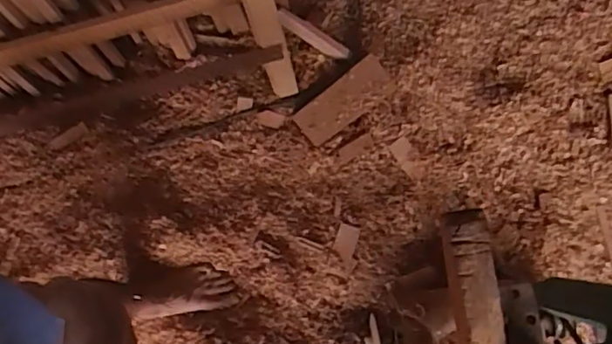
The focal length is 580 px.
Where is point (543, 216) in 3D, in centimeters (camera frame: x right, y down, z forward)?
(51.7, 9.8, 126.9)

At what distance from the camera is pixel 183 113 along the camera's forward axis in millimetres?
1304

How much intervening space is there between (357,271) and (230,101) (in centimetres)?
46.7

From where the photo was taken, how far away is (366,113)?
50.43 inches

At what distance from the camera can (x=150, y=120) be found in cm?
130.1

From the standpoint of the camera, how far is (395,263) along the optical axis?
127.8 cm

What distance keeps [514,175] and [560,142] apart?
0.403 ft

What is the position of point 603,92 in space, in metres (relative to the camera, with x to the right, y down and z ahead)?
(0.667, -0.179, 1.306)

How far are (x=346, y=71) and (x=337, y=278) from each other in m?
0.454

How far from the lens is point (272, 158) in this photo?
4.267 ft

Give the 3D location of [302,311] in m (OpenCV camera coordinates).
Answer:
(-0.009, 0.304, 1.273)

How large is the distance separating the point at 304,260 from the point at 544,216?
0.531 meters

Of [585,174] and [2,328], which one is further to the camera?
[585,174]

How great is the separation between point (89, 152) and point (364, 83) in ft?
2.024

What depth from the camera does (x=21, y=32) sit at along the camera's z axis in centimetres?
112.4

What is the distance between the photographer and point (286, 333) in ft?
4.117

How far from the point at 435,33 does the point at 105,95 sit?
2.481 ft

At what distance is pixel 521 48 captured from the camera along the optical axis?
1.321 metres

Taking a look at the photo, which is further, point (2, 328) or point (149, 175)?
point (149, 175)

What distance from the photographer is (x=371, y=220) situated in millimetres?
1274

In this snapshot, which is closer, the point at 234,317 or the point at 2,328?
the point at 2,328
